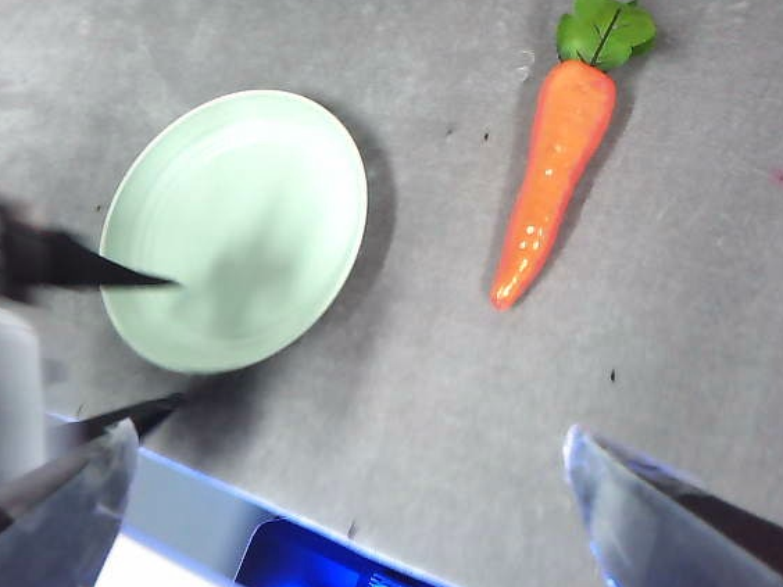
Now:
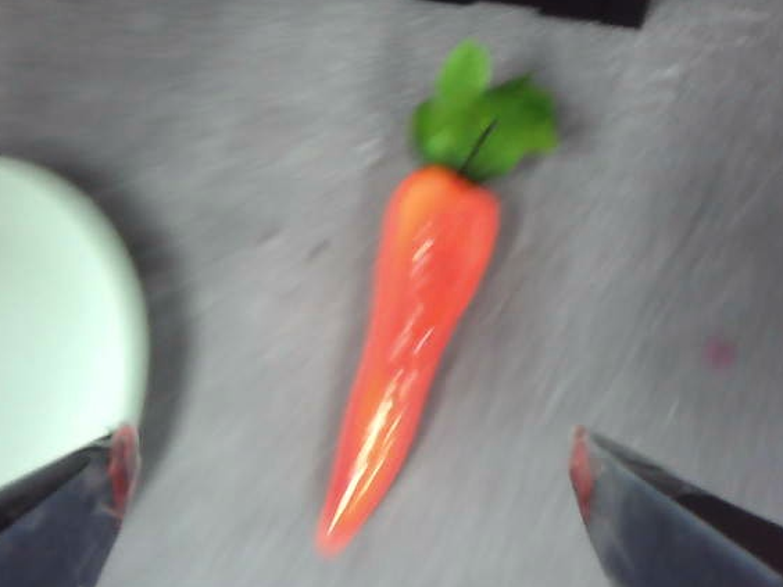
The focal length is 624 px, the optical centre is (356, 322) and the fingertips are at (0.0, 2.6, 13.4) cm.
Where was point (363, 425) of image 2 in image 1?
[520, 234]
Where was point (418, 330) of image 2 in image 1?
[560, 167]
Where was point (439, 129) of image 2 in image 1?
[573, 36]
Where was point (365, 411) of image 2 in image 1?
[523, 223]
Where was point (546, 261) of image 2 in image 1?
[652, 130]
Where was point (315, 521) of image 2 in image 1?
[486, 300]
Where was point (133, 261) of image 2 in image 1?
[358, 154]
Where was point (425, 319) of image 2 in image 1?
[565, 159]
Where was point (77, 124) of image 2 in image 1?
[319, 76]
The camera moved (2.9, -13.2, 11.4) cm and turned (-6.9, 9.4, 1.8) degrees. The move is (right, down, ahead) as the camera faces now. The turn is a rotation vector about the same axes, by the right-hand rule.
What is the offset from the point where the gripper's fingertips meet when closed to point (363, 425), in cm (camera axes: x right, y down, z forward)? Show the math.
Match in image 1: (520, 234)
Lens distortion: small
Corrected for the turn = (520, 234) rotated by (6.9, -9.4, -1.8) degrees = (413, 156)
Parallax in y = 156 - 425 = -269 px
Pixels from centre = 156 - 322 = -166 px
Depth = (focal length * move down - pixels from centre * move ahead) / parallax = (624 * (-13.2) - (-166) * 11.4) / (-269) = (-8236.8 - (-1892.4)) / (-269) = -6344.4 / (-269) = 23.6 cm
Right of the camera = (x - centre x) * depth / focal length = (363 - 356) * 23.6 / 624 = 0.3 cm
Down from the camera = (y - centre y) * depth / focal length = (425 - 322) * 23.6 / 624 = 3.9 cm
From the fingertips = (right, down, depth) - fingertips = (0.3, 3.9, 23.6) - (0.0, 2.6, 13.4) = (0.3, 1.3, 10.2) cm
Between the fingers? no
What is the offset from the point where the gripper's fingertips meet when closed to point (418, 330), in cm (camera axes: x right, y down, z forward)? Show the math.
Match in image 1: (560, 167)
Lens distortion: small
Corrected for the turn = (560, 167) rotated by (6.9, -9.4, -1.8) degrees = (451, 87)
Parallax in y = 87 - 330 = -243 px
Pixels from centre = 87 - 322 = -235 px
Depth = (focal length * move down - pixels from centre * move ahead) / parallax = (624 * (-13.2) - (-235) * 11.4) / (-243) = (-8236.8 - (-2679)) / (-243) = -5557.8 / (-243) = 22.9 cm
Right of the camera = (x - centre x) * depth / focal length = (418 - 356) * 22.9 / 624 = 2.3 cm
Down from the camera = (y - centre y) * depth / focal length = (330 - 322) * 22.9 / 624 = 0.3 cm
From the fingertips = (right, down, depth) - fingertips = (2.3, 0.3, 22.9) - (0.0, 2.6, 13.4) = (2.3, -2.3, 9.5) cm
Between the fingers? no
